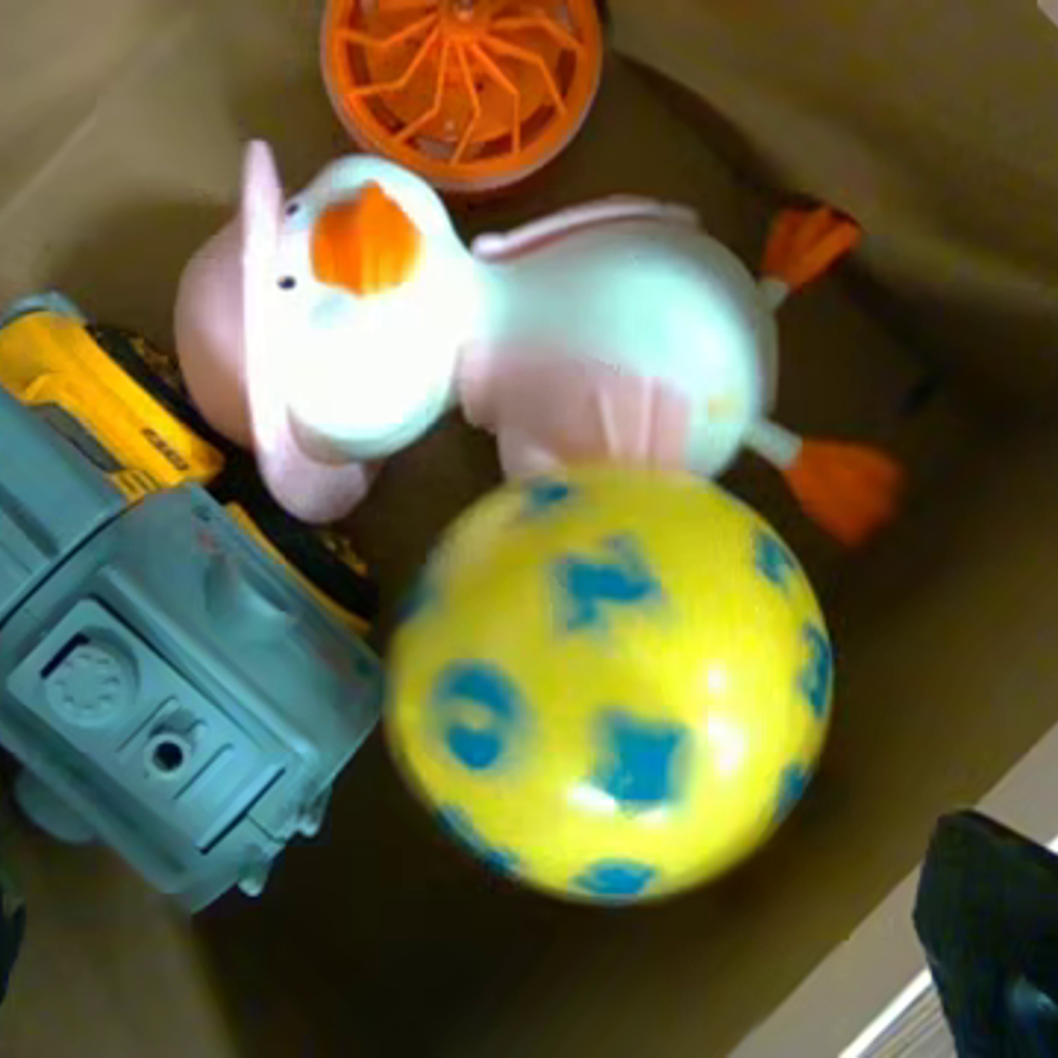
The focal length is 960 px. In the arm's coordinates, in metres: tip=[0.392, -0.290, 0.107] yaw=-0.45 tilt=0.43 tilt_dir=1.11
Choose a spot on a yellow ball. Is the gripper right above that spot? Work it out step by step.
Yellow ball: pixel (612, 650)
Spot straight below the gripper: (469, 777)
Error right in the image ~ 0.018 m
Error up in the image ~ 0.018 m
Image right, in the arm's axes = (cos(yaw), sin(yaw)) = (cos(-0.45), sin(-0.45)) = (0.900, -0.435)
Image up, in the arm's axes = (-sin(yaw), cos(yaw)) = (0.435, 0.900)
Move = error right * image right + error up * image up = 0.018 * (0.900, -0.435) + 0.018 * (0.435, 0.900) = (0.024, 0.008) m
Goal = tip + move = (0.392, -0.290) + (0.024, 0.008) = (0.416, -0.282) m
Distance to move = sqrt(0.024**2 + 0.008**2) = 0.025 m
Lined up (within 0.02 m)? 0.025 >= 0.02, so no
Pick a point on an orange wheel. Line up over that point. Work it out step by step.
Orange wheel: pixel (456, 74)
Spot straight below the gripper: (469, 777)
Error right in the image ~ -0.003 m
Error up in the image ~ 0.113 m
Image right, in the arm's axes = (cos(yaw), sin(yaw)) = (cos(-0.45), sin(-0.45)) = (0.900, -0.435)
Image up, in the arm's axes = (-sin(yaw), cos(yaw)) = (0.435, 0.900)
Move = error right * image right + error up * image up = -0.003 * (0.900, -0.435) + 0.113 * (0.435, 0.900) = (0.046, 0.103) m
Goal = tip + move = (0.392, -0.290) + (0.046, 0.103) = (0.438, -0.187) m
Distance to move = sqrt(0.046**2 + 0.103**2) = 0.113 m
Lined up to begin with (within 0.02 m)? 0.113 >= 0.02, so no
